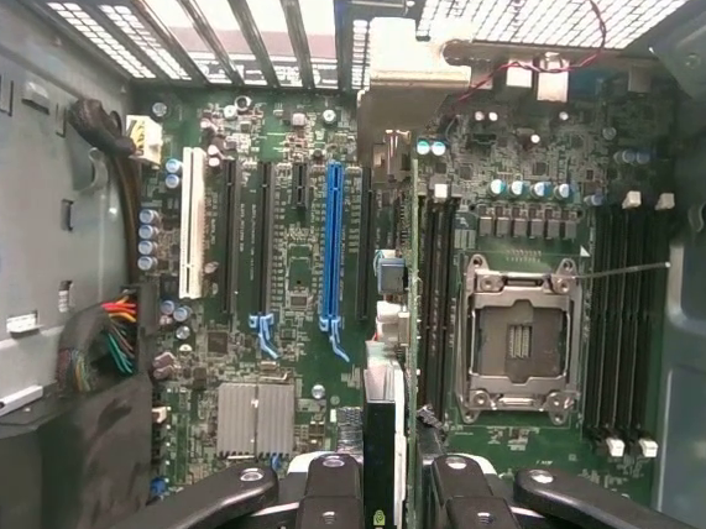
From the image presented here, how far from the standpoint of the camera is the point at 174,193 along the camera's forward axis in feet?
0.950

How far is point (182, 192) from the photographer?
0.289 meters

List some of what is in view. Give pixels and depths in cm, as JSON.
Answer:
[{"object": "gpu", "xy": [385, 435], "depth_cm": 12.3}, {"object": "square metal processor socket", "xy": [519, 341], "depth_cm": 29.3}]

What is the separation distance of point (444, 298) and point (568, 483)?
0.196m

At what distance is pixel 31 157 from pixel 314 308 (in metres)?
0.159

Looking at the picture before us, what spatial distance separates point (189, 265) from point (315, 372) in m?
0.097

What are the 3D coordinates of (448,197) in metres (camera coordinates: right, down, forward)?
(0.054, -0.038, 0.277)

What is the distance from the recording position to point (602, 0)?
20.7cm

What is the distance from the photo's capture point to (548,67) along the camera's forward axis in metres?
0.263

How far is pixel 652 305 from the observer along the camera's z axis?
294 millimetres

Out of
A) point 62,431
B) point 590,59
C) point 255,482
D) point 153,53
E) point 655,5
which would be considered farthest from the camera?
point 590,59

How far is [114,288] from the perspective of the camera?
27.8 cm

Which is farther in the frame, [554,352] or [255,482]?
[554,352]

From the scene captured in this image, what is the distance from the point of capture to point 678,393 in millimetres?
280

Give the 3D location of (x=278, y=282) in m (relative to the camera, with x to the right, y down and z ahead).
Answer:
(-0.044, 0.011, 0.293)

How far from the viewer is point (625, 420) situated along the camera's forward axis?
292 mm

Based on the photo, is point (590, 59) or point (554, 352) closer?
point (590, 59)

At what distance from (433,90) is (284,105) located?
0.193 m
